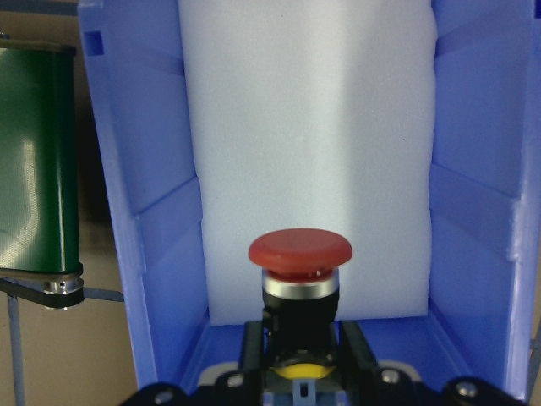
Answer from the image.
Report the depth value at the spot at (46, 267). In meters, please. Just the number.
0.275
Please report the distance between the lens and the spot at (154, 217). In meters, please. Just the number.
0.212
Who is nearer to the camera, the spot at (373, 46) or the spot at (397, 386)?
spot at (397, 386)
